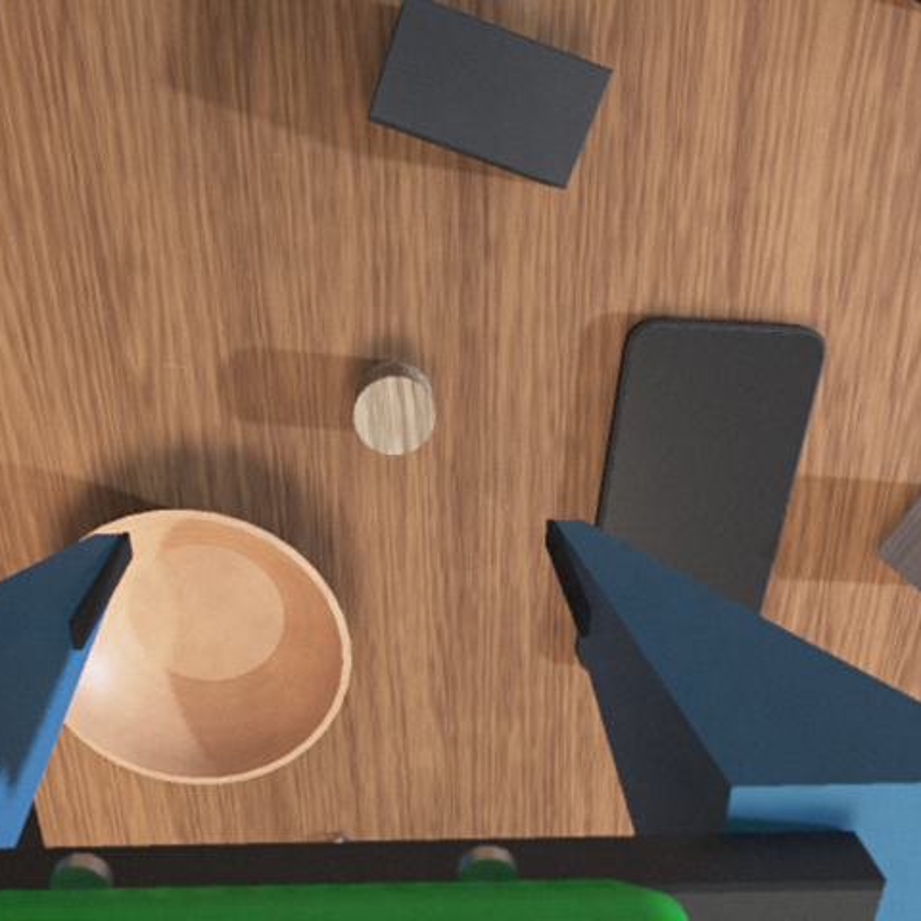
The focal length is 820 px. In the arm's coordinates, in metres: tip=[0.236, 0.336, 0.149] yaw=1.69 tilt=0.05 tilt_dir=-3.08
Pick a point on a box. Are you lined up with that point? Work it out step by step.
Box: at (488, 93)
Spot straight below the gripper: (358, 339)
Gap right in the image ≈ 0.044 m
Gap up in the image ≈ 0.080 m
Image right, in the arm's axes = (cos(yaw), sin(yaw)) = (cos(1.69), sin(1.69)) = (-0.119, 0.993)
Image up, in the arm's axes = (-sin(yaw), cos(yaw)) = (-0.993, -0.119)
Move = gap right × image right + gap up × image up = 0.044 × (-0.119, 0.993) + 0.080 × (-0.993, -0.119) = (-0.085, 0.034) m
New position = tip + move = (0.236, 0.336) + (-0.085, 0.034) = (0.151, 0.370) m
Length of the move = √((-0.085)² + 0.034²) = 0.092 m
Lined up (within 0.02 m)? 0.092 ≥ 0.02, so no
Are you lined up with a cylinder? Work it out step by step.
Cylinder: at (394, 407)
Spot straight below the gripper: (358, 339)
Gap right in the image ≈ 0.013 m
Gap up in the image ≈ -0.021 m
Image right, in the arm's axes = (cos(yaw), sin(yaw)) = (cos(1.69), sin(1.69)) = (-0.119, 0.993)
Image up, in the arm's axes = (-sin(yaw), cos(yaw)) = (-0.993, -0.119)
Move = gap right × image right + gap up × image up = 0.013 × (-0.119, 0.993) + (-0.021) × (-0.993, -0.119) = (0.019, 0.015) m
New position = tip + move = (0.236, 0.336) + (0.019, 0.015) = (0.255, 0.351) m
Length of the move = √(0.019² + 0.015²) = 0.024 m
Lined up (within 0.02 m)? 0.024 ≥ 0.02, so no
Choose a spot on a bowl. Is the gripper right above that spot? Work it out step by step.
Bowl: at (212, 653)
Spot straight below the gripper: (358, 339)
Gap right in the image ≈ -0.068 m
Gap up in the image ≈ -0.133 m
Image right, in the arm's axes = (cos(yaw), sin(yaw)) = (cos(1.69), sin(1.69)) = (-0.119, 0.993)
Image up, in the arm's axes = (-sin(yaw), cos(yaw)) = (-0.993, -0.119)
Move = gap right × image right + gap up × image up = -0.068 × (-0.119, 0.993) + (-0.133) × (-0.993, -0.119) = (0.140, -0.052) m
New position = tip + move = (0.236, 0.336) + (0.140, -0.052) = (0.376, 0.284) m
Length of the move = √(0.140² + (-0.052)²) = 0.149 m
Lined up (within 0.02 m)? 0.149 ≥ 0.02, so no
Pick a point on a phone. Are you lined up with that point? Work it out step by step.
Phone: at (708, 446)
Spot straight below the gripper: (358, 339)
Gap right in the image ≈ 0.132 m
Gap up in the image ≈ -0.045 m
Image right, in the arm's axes = (cos(yaw), sin(yaw)) = (cos(1.69), sin(1.69)) = (-0.119, 0.993)
Image up, in the arm's axes = (-sin(yaw), cos(yaw)) = (-0.993, -0.119)
Move = gap right × image right + gap up × image up = 0.132 × (-0.119, 0.993) + (-0.045) × (-0.993, -0.119) = (0.029, 0.136) m
New position = tip + move = (0.236, 0.336) + (0.029, 0.136) = (0.265, 0.472) m
Length of the move = √(0.029² + 0.136²) = 0.139 m
Lined up (within 0.02 m)? 0.139 ≥ 0.02, so no
